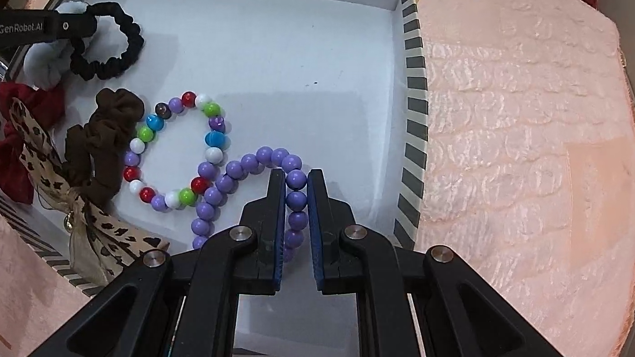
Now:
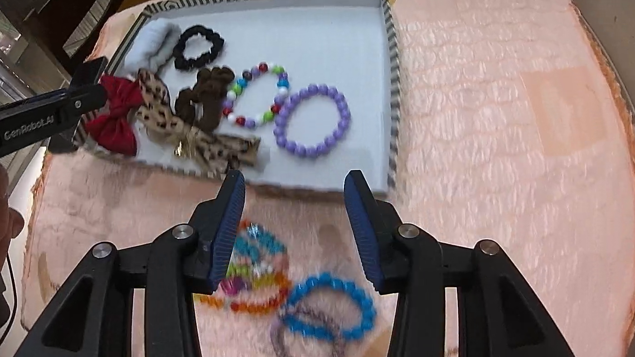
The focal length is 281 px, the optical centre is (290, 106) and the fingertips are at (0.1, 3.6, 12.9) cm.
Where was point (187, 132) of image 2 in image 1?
[73, 204]
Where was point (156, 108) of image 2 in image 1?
[36, 156]
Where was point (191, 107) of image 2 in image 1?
[86, 155]
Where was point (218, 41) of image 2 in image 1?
[136, 40]
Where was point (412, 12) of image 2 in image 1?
[441, 27]
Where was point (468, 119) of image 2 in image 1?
[498, 227]
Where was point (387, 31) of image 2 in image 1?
[406, 49]
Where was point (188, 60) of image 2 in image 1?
[91, 66]
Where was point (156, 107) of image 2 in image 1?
[36, 154]
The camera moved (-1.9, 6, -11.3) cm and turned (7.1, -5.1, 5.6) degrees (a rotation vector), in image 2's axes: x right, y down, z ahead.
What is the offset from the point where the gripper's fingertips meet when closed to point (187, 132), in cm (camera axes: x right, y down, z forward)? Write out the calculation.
In image 1: (73, 204)
Lens distortion: too large to triangulate
Depth by eye ≈ 23.6 cm
Right of the camera ≈ -9.1 cm
Down from the camera ≈ 2.3 cm
From the fingertips = (right, down, depth) - fingertips = (-9.1, 2.3, 23.6) - (0.1, 3.6, 12.9) = (-9.2, -1.3, 10.7) cm
Between the fingers? no
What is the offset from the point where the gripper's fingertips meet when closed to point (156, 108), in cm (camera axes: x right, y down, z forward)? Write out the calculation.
In image 1: (36, 156)
Lens distortion: too large to triangulate
Depth by eye ≈ 24.0 cm
Right of the camera ≈ -12.4 cm
Down from the camera ≈ 0.2 cm
From the fingertips = (right, down, depth) - fingertips = (-12.4, 0.2, 24.0) - (0.1, 3.6, 12.9) = (-12.5, -3.4, 11.1) cm
Between the fingers? no
